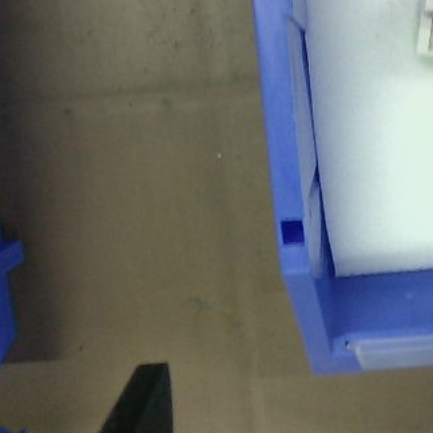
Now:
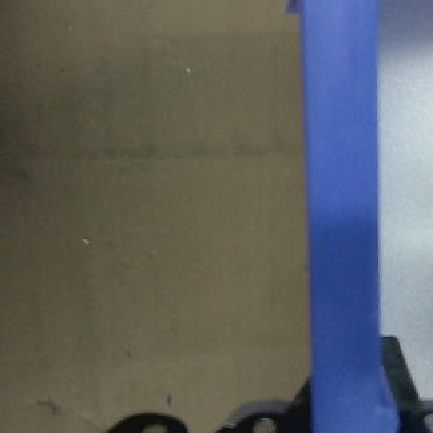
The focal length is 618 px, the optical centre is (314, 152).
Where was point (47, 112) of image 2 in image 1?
[182, 48]
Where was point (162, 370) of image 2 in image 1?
hidden
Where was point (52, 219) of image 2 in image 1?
[191, 138]
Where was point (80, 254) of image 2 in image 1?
[215, 167]
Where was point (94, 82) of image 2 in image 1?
[217, 18]
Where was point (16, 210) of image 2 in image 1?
[162, 132]
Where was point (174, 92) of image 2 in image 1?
hidden
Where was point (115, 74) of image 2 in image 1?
[234, 10]
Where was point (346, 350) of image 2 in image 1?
moved
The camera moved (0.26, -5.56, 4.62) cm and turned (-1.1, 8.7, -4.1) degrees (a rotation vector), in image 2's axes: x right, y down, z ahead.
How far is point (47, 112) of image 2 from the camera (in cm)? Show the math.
Match in image 1: (182, 48)
Lens distortion: small
With the camera's turn undone = (182, 48) rotated by (1.1, -8.7, 4.1) degrees = (88, 18)
Disparity in y = 18 - 112 = -94 px
Pixels from centre = 18 - 152 = -134 px
Depth = (focal length * move down - pixels from centre * move ahead) / disparity = (618 * (-5.56) - (-134) * 4.62) / (-94) = (-3436.08 - (-619.08)) / (-94) = -2817 / (-94) = 30.0 cm
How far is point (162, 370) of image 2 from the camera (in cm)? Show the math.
Match in image 1: hidden, so can't triangulate
Depth ~ 32.9 cm
